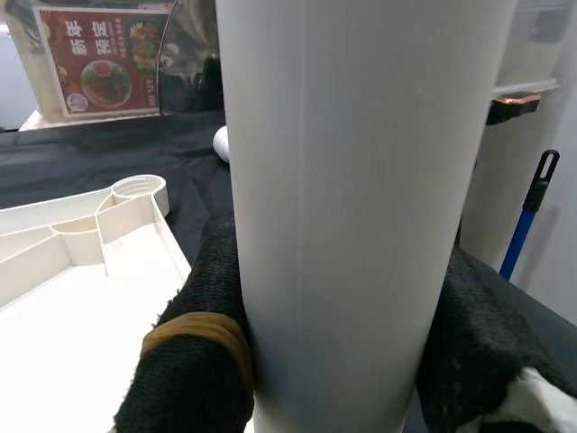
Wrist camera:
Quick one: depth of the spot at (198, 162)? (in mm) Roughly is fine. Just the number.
504
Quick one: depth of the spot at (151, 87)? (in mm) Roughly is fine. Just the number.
725
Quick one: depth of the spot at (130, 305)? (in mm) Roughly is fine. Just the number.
261
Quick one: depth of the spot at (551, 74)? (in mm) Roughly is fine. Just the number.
525
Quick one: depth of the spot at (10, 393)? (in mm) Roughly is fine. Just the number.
205
